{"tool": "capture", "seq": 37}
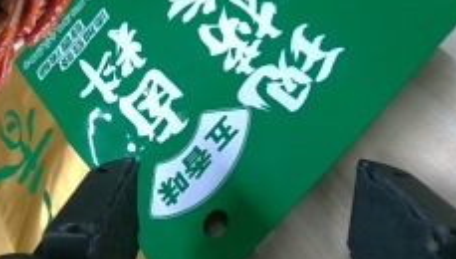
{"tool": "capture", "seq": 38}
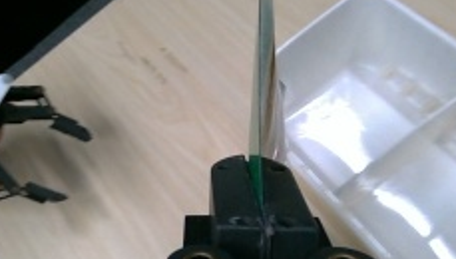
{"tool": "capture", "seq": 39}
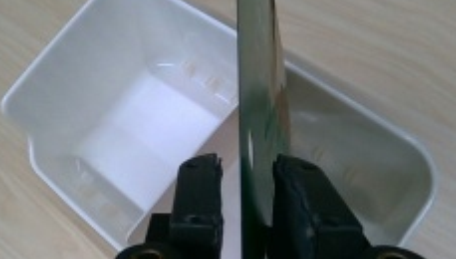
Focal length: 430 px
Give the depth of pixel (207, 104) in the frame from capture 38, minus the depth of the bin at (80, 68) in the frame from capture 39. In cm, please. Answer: 16.6 cm.
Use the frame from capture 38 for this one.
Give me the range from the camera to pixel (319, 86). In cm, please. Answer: 43.2 cm.
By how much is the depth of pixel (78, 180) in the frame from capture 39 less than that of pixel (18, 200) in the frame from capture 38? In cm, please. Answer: 15.1 cm.
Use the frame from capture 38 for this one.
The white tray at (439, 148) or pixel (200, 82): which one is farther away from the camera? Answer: Pixel (200, 82).
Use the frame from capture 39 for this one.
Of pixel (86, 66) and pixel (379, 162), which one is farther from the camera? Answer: Pixel (86, 66).
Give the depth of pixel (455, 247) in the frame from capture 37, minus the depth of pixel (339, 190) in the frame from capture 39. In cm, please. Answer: -23.4 cm.
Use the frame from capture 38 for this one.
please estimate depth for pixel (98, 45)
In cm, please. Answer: 54.0 cm.
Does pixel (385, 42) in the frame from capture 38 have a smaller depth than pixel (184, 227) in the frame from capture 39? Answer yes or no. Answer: No.
